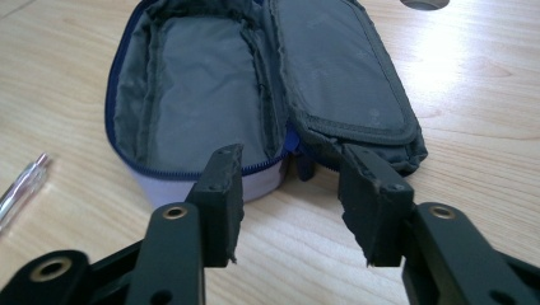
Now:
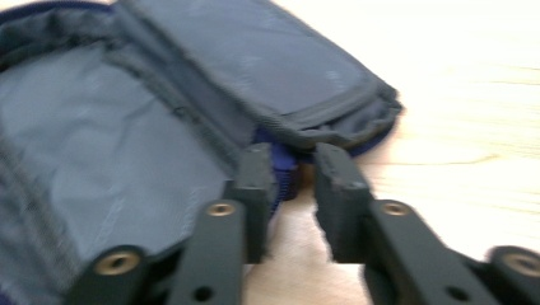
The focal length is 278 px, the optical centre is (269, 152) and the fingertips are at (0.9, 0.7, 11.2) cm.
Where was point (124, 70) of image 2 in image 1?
[247, 45]
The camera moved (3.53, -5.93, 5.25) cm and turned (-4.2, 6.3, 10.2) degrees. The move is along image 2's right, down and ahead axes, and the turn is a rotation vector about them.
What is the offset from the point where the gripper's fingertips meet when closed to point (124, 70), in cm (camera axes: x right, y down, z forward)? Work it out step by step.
In image 1: (247, 45)
Lens distortion: small
With the camera's turn undone = (247, 45) rotated by (4.2, -6.3, -10.2) degrees = (193, 27)
Shift in x = 193 - 124 = 69 px
Pixels from centre = 193 - 269 = -76 px
Depth = (focal length * move right - pixels from centre * move ahead) / shift = (278 * 3.53 - (-76) * 5.25) / 69 = (981.34 - (-399)) / 69 = 1380.34 / 69 = 20.0 cm
Right of the camera ~ -10.6 cm
Down from the camera ~ -5.9 cm
Offset = (right, down, depth) - fingertips = (-10.6, -5.9, 20.0) - (0.9, 0.7, 11.2) = (-11.5, -6.6, 8.8) cm
Between the fingers? no
